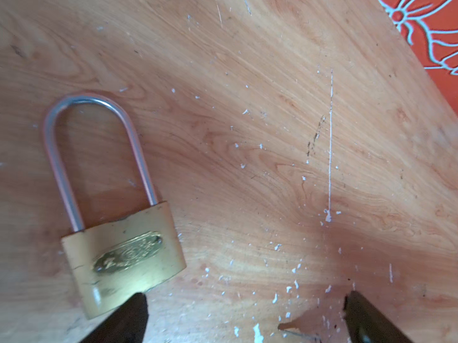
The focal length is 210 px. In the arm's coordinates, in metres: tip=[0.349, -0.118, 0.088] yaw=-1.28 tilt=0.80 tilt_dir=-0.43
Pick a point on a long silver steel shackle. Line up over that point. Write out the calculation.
Long silver steel shackle: at (85, 97)
Where the gripper would land: (184, 264)
Error right in the image ≈ -0.065 m
Error up in the image ≈ 0.101 m
Image right, in the arm's axes = (cos(yaw), sin(yaw)) = (cos(-1.28), sin(-1.28)) = (0.287, -0.958)
Image up, in the arm's axes = (-sin(yaw), cos(yaw)) = (0.958, 0.287)
Move = error right × image right + error up × image up = -0.065 × (0.287, -0.958) + 0.101 × (0.958, 0.287) = (0.078, 0.091) m
New position = tip + move = (0.349, -0.118) + (0.078, 0.091) = (0.427, -0.027) m
Distance to move = √(0.078² + 0.091²) = 0.120 m
Lined up already (within 0.02 m)? 0.120 ≥ 0.02, so no
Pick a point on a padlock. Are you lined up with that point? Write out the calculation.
Padlock: at (125, 255)
Where the gripper would land: (184, 264)
Error right in the image ≈ -0.041 m
Error up in the image ≈ 0.014 m
Image right, in the arm's axes = (cos(yaw), sin(yaw)) = (cos(-1.28), sin(-1.28)) = (0.287, -0.958)
Image up, in the arm's axes = (-sin(yaw), cos(yaw)) = (0.958, 0.287)
Move = error right × image right + error up × image up = -0.041 × (0.287, -0.958) + 0.014 × (0.958, 0.287) = (0.002, 0.043) m
New position = tip + move = (0.349, -0.118) + (0.002, 0.043) = (0.351, -0.075) m
Distance to move = √(0.002² + 0.043²) = 0.043 m
Lined up (within 0.02 m)? 0.043 ≥ 0.02, so no
